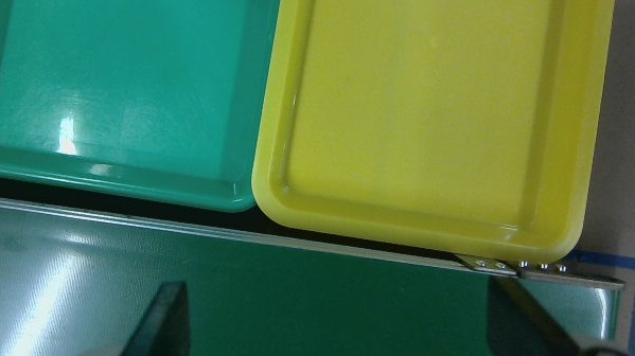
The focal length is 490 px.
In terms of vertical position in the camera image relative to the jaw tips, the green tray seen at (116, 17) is further up.
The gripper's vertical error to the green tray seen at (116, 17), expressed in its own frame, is 10.8 cm up.
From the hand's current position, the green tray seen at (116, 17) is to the left.
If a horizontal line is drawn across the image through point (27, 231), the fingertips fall below it.
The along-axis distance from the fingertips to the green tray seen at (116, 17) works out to 25.7 cm.
